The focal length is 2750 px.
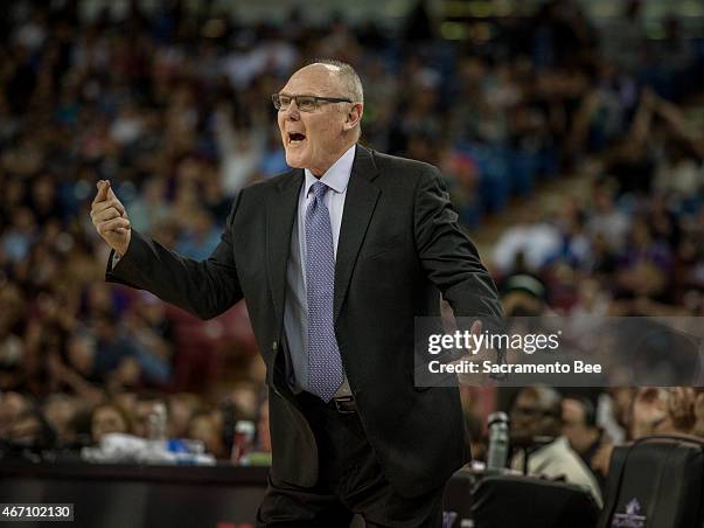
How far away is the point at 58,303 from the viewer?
2170 cm

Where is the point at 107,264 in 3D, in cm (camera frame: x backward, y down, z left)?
(-743, 0, 66)

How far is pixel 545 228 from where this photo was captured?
78.7 feet

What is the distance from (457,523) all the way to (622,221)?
45.3 feet

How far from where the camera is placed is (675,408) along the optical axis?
9.80 metres

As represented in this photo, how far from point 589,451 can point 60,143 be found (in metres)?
15.8

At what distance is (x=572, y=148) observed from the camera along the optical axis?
27345 mm

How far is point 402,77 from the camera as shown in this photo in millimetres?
28953

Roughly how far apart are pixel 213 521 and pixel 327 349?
299 centimetres

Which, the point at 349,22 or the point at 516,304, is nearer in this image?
the point at 516,304

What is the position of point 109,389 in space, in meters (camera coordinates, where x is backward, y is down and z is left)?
(-18.05, 0.82, 1.59)

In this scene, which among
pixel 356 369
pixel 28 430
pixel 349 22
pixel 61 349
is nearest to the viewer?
pixel 356 369

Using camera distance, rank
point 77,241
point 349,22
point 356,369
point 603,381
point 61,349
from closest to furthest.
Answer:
1. point 356,369
2. point 603,381
3. point 61,349
4. point 77,241
5. point 349,22

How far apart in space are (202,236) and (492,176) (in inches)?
167

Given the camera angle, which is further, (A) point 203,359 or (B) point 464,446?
(A) point 203,359

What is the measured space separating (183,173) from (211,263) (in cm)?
1718

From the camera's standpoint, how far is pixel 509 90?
28.0m

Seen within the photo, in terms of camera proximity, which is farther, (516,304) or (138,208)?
(138,208)

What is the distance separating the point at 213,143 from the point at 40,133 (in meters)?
2.09

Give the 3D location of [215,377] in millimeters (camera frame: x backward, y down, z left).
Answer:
(-21140, 874, 1049)

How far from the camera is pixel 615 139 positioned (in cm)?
2703

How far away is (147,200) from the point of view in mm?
24561

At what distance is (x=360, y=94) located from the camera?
24.9 ft
